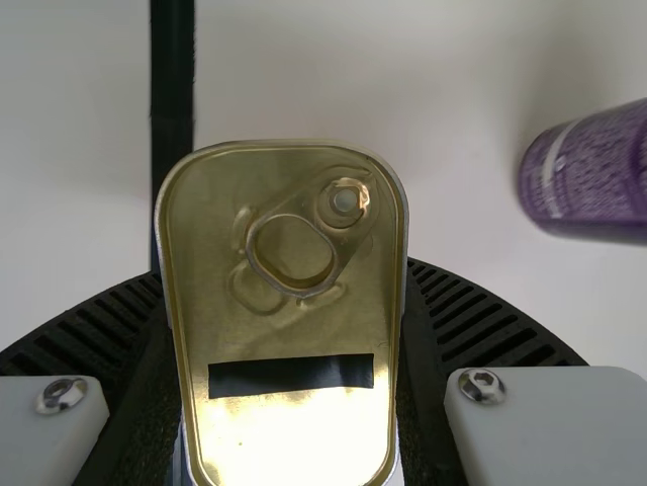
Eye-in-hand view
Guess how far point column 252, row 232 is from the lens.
8.5cm
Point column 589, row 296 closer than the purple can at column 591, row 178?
no
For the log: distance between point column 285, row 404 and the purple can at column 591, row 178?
13.7cm
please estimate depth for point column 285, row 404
9.2cm
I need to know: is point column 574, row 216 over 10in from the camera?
no
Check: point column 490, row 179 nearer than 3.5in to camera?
no
